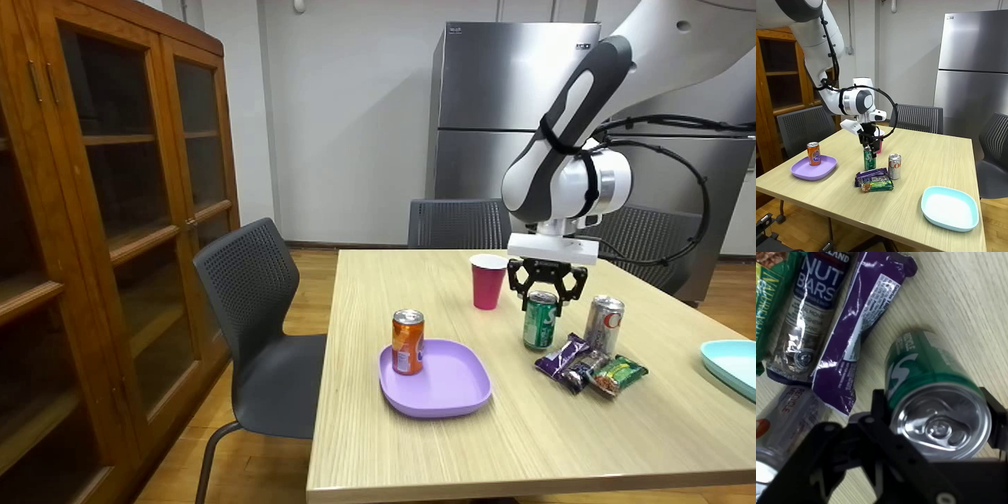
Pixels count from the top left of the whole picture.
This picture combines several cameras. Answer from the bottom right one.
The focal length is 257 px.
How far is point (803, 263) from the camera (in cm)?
19.0
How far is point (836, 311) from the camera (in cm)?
21.8
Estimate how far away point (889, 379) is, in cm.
16.1
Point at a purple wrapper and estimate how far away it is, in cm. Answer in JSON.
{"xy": [848, 328], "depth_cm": 19.8}
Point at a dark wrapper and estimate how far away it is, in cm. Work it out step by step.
Location: (806, 318)
Edge pixels: (788, 308), (830, 322)
Span in pixels = √((830 - 788)² + (322 - 308)²) = 44 px
Physical span ≈ 3.4 cm
Distance from the camera = focal length × physical span / span in pixels = 257 × 3.4 / 44 = 19.9 cm
